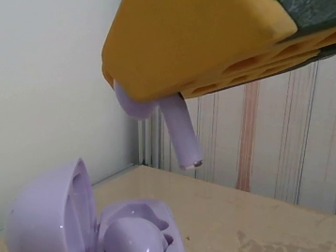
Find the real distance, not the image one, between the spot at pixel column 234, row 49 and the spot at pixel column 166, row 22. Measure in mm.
15 mm
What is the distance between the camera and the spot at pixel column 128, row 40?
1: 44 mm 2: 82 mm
2
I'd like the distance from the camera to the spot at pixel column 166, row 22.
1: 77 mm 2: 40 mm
1
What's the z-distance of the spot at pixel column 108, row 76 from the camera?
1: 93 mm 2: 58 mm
1
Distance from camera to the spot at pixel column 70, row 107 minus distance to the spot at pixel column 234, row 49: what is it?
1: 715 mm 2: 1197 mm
1
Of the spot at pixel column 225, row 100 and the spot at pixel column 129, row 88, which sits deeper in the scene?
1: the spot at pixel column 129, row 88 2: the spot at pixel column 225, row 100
2
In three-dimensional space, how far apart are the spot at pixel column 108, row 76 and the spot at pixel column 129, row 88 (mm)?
10 mm
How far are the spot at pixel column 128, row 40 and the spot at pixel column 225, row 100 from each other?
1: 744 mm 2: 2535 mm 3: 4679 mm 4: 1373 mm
1
